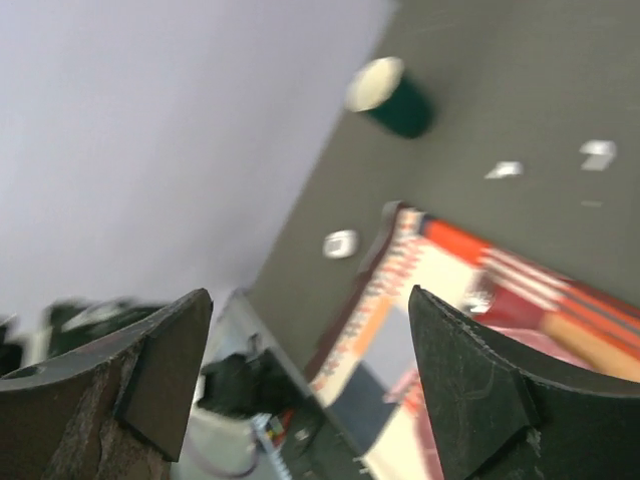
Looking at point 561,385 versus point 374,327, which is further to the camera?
point 374,327

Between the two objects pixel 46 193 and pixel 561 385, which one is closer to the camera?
pixel 561 385

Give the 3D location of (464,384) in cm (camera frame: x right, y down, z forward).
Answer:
(3.5, 3.5, 9.4)

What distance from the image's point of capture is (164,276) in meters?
0.80

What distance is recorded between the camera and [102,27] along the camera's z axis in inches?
23.86

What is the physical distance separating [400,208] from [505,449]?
0.52 meters

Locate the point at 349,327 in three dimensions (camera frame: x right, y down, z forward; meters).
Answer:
(0.045, 0.133, 0.598)

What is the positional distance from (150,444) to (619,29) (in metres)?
0.58

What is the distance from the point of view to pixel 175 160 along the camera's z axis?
73.0cm

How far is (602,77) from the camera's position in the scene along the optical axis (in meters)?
0.43

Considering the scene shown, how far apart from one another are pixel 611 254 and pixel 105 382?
1.444ft

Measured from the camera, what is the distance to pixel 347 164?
73.3 centimetres

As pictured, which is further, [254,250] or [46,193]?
[254,250]

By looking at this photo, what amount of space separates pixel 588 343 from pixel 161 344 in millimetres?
395

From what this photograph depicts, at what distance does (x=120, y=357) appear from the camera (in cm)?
8.3

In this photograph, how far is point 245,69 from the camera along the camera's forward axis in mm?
732

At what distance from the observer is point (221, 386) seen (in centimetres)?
55.4

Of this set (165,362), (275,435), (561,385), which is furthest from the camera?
(275,435)

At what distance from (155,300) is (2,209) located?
0.31 meters

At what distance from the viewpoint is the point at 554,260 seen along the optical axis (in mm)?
411

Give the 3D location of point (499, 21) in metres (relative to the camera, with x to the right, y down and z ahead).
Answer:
(0.261, -0.319, 0.570)

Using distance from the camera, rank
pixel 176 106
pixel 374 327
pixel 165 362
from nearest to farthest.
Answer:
1. pixel 165 362
2. pixel 374 327
3. pixel 176 106

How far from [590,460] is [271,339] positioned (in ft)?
2.33
